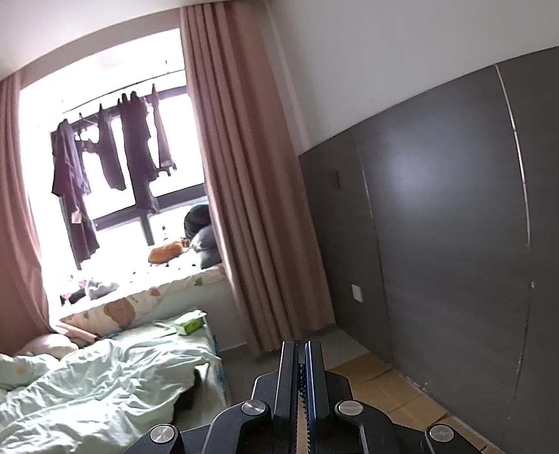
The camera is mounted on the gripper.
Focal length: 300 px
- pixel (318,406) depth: 7.5 cm
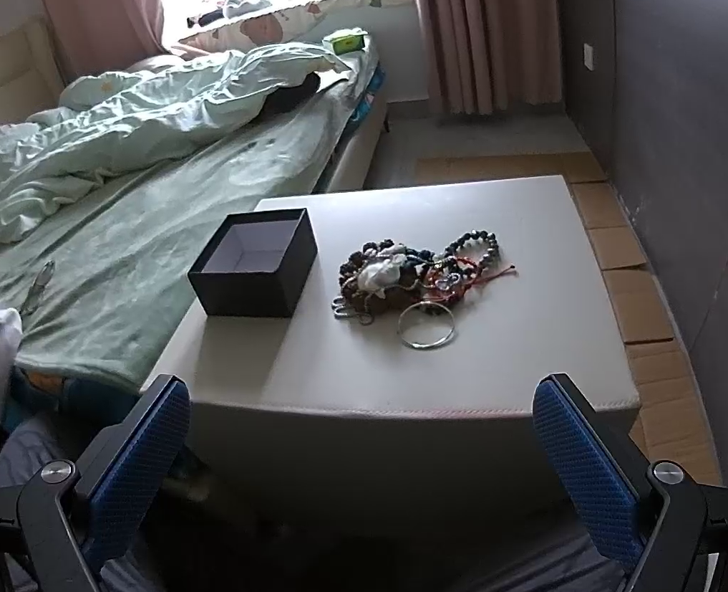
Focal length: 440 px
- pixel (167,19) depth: 169.3 cm
